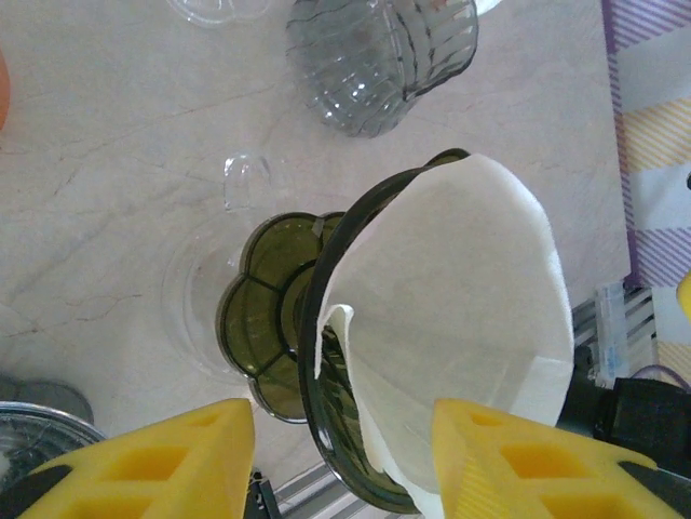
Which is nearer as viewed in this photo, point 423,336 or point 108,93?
point 423,336

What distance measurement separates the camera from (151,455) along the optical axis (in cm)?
7.0

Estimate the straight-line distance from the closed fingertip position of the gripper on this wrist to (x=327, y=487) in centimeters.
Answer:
25.4

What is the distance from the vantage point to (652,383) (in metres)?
0.381

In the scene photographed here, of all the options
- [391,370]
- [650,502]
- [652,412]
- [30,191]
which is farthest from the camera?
[652,412]

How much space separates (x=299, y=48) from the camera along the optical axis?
271 mm

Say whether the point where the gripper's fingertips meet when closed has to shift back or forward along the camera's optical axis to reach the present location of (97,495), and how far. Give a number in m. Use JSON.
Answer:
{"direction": "back", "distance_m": 0.036}

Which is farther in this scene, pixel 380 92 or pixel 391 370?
pixel 380 92

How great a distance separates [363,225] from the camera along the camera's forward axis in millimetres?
113

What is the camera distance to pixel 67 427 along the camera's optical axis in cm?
15.3

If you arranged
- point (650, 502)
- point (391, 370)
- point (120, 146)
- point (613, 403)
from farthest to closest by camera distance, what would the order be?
1. point (613, 403)
2. point (120, 146)
3. point (391, 370)
4. point (650, 502)

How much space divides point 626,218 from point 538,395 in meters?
0.629

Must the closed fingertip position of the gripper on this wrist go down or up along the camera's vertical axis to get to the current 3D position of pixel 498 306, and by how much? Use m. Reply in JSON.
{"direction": "up", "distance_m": 0.018}

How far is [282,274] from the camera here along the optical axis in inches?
7.08

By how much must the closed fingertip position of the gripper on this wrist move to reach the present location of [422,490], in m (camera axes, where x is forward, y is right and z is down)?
(0.015, 0.021, 0.024)

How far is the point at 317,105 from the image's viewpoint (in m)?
0.286

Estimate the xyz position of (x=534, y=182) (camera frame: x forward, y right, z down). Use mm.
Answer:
(464, 215, -87)

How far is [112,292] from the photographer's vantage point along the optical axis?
23.2cm

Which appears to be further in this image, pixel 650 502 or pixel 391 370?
pixel 391 370

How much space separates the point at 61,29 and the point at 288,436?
10.86 inches

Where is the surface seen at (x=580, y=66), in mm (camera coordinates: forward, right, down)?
(522, 300, -242)

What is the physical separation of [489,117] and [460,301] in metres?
0.320

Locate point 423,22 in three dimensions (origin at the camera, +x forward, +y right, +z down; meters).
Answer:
(0.241, 0.048, -0.136)

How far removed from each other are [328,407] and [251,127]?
21.8 cm

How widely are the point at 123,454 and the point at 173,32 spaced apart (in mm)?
255

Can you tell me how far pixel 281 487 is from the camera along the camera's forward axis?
0.948 ft

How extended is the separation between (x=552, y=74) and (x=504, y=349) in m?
0.450
